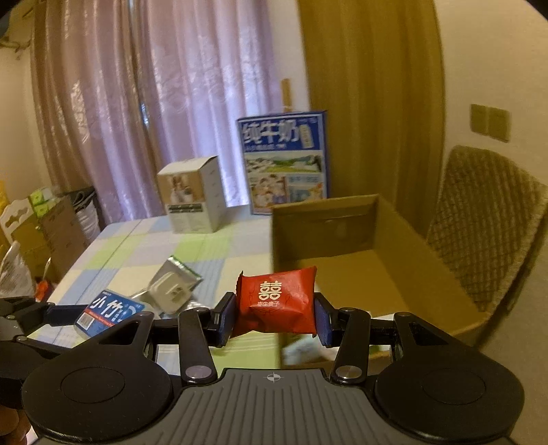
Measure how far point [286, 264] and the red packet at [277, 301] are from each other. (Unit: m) 0.390
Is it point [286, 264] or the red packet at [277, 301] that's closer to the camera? red packet at [277, 301]
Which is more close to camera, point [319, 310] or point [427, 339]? point [427, 339]
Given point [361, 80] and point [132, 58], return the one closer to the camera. point [361, 80]
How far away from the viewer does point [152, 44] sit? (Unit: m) 1.082
